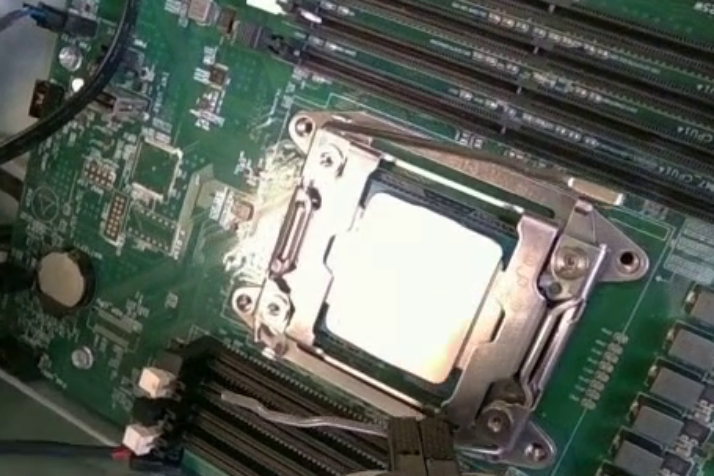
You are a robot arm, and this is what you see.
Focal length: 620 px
> Before I do anything, I need to know how wide the cpu is. Answer in millimetres. A rough figure will do. Return JSON.
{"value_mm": 39}
> Given the cpu and the green motherboard, return the one farther from the camera. Return JSON.
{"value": "green motherboard"}
